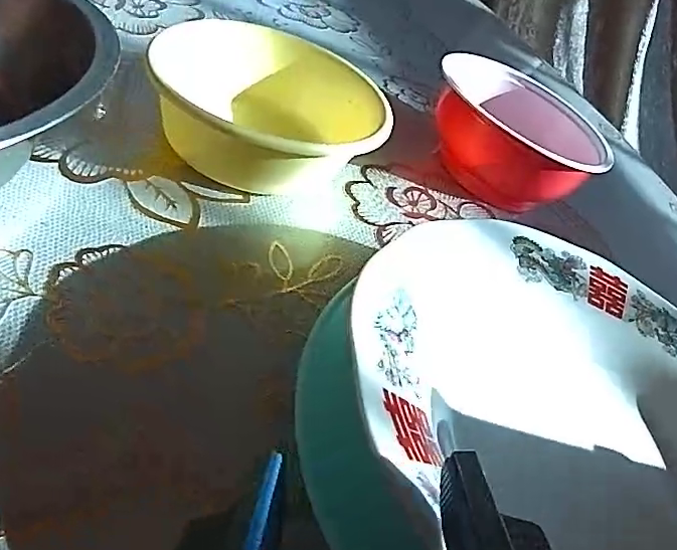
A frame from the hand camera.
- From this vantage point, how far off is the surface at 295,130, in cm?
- 31.8 centimetres or so.
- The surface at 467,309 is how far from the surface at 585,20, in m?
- Straight line: 0.873 metres.
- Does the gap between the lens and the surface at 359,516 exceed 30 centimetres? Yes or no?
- No
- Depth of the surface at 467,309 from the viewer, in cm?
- 21.7 centimetres.
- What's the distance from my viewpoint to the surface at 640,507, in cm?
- Roughly 19.7 centimetres.
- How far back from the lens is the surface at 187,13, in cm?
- I'd say 39.5 centimetres.
